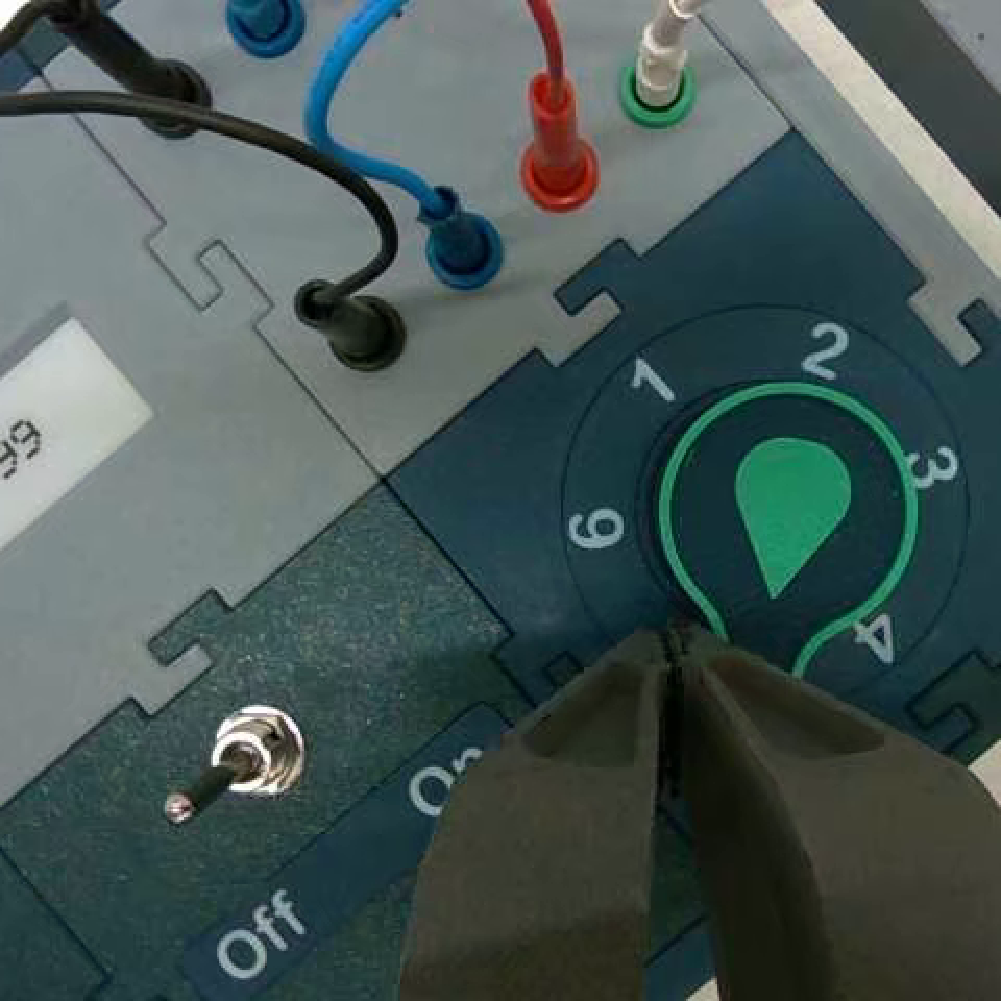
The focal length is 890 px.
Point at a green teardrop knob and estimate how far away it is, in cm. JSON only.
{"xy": [793, 509], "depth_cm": 13.5}
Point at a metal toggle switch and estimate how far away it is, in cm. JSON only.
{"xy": [255, 755], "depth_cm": 14.7}
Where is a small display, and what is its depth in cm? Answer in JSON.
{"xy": [17, 443], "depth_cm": 15.3}
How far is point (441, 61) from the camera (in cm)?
15.2
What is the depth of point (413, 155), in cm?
15.2
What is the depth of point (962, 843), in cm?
6.4
